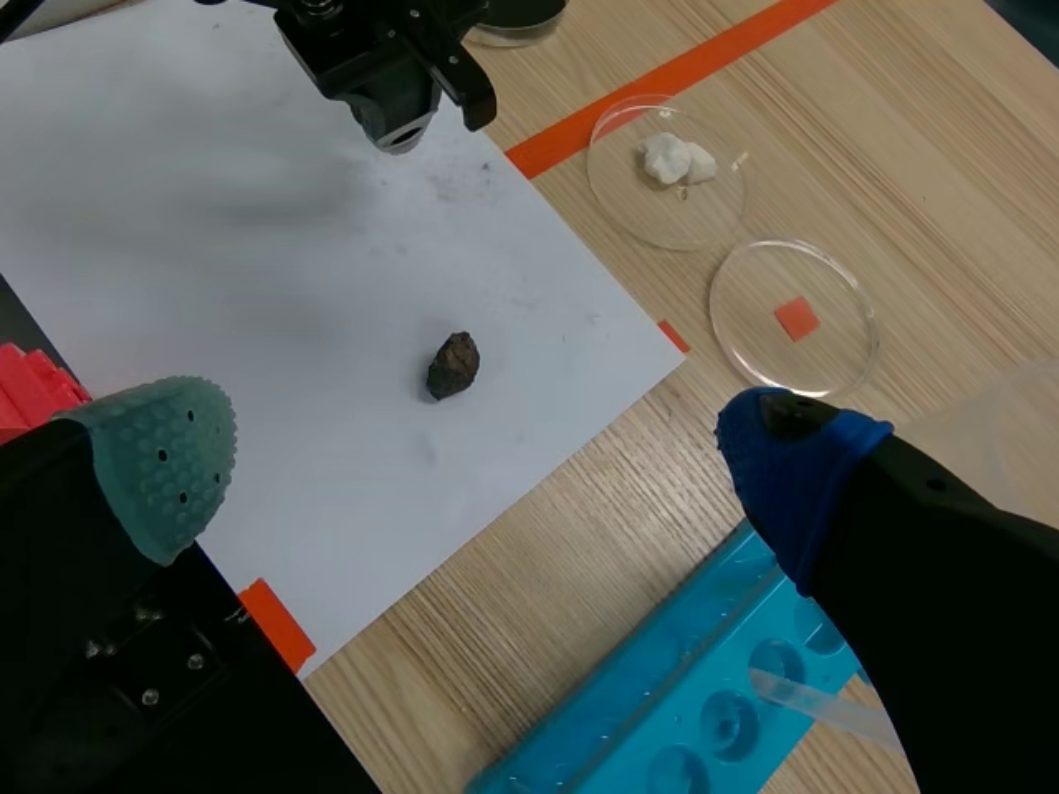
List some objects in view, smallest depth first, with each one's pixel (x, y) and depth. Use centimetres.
red plastic object: [33, 389]; 22.8 cm
red plastic object: [293, 645]; 23.5 cm
blue tube rack: [674, 707]; 23.6 cm
dark brown rock: [454, 368]; 26.2 cm
white paper sheet: [402, 349]; 28.1 cm
clear petri dish: [783, 313]; 32.9 cm
red plastic object: [798, 318]; 33.0 cm
white cotton ball: [667, 159]; 33.1 cm
clear petri dish: [679, 217]; 33.5 cm
white cotton ball: [702, 167]; 33.8 cm

